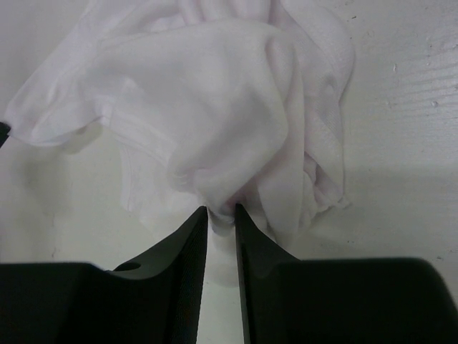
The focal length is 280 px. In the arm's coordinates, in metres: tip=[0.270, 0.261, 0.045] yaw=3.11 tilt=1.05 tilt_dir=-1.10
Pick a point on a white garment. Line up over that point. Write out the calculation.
White garment: at (217, 93)
Where the gripper would land: (233, 208)
Offset right in the picture ≈ -0.005 m
Offset up in the picture ≈ 0.065 m
Picture right, in the arm's axes = (cos(yaw), sin(yaw)) = (cos(3.11), sin(3.11)) = (-1.000, 0.032)
Picture up, in the arm's axes = (-sin(yaw), cos(yaw)) = (-0.032, -1.000)
Move = offset right * picture right + offset up * picture up = -0.005 * (-1.000, 0.032) + 0.065 * (-0.032, -1.000) = (0.003, -0.065) m
Target = tip + move = (0.270, 0.261) + (0.003, -0.065) = (0.273, 0.196) m
Distance to move = sqrt(0.003^2 + (-0.065)^2) = 0.065 m
Lined up before moving (within 0.02 m)? 0.065 >= 0.02, so no
